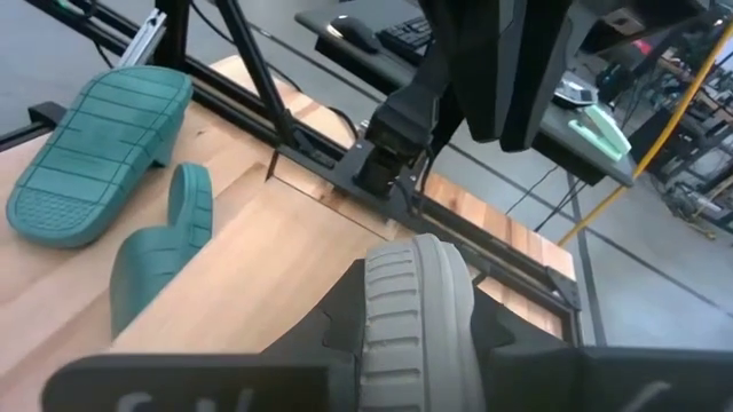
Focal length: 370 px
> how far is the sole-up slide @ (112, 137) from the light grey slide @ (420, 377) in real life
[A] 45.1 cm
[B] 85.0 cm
[A]
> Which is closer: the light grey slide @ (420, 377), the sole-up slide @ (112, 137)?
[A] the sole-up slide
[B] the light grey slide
[B]
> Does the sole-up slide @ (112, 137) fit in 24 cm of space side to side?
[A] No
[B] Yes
[B]
